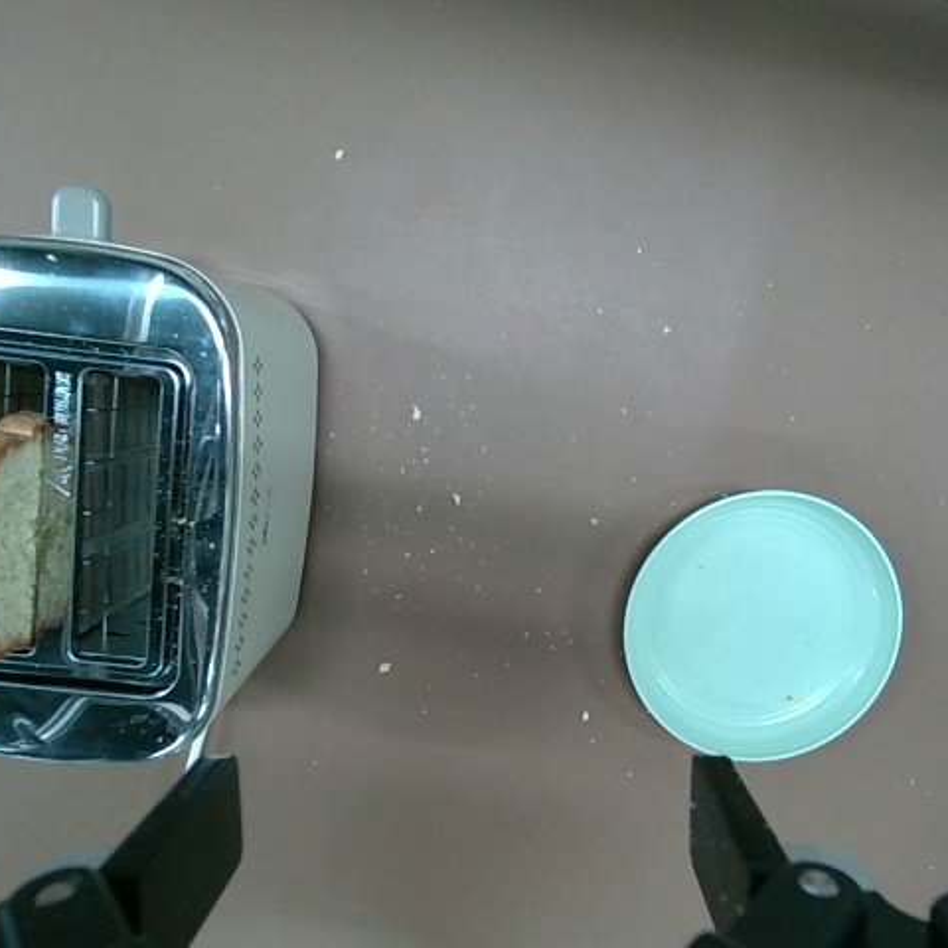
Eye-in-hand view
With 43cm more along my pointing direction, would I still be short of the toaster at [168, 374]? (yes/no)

no

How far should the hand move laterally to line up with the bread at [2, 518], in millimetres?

That's 204mm to the left.

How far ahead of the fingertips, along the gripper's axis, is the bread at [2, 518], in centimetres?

I'd say 16cm.

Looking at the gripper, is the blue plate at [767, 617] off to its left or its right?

Right, as far as I can tell.

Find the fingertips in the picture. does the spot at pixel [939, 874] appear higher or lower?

In the picture, the spot at pixel [939, 874] appears lower than the fingertips.

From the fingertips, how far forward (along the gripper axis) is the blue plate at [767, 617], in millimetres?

384mm or so.

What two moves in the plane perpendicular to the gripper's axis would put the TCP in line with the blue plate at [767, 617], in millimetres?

Move the gripper 191mm to the right and 69mm down.

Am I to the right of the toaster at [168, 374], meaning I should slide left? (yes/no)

yes

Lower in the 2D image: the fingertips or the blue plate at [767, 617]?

The fingertips are lower in the 2D image.

